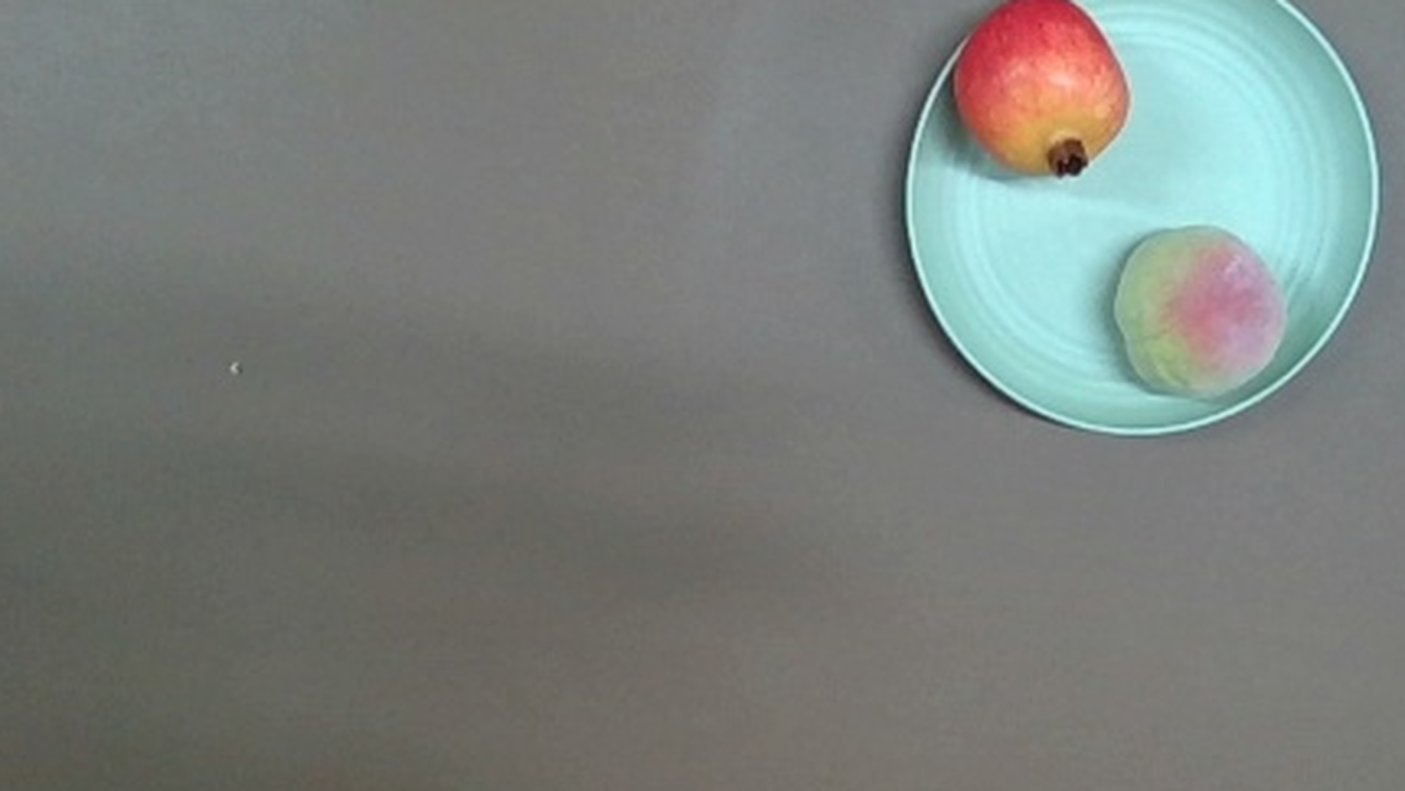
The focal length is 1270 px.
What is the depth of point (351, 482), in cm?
62.5
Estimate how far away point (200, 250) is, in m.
0.611
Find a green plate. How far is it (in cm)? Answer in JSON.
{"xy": [1246, 135], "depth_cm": 61.3}
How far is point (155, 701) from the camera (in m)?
0.636
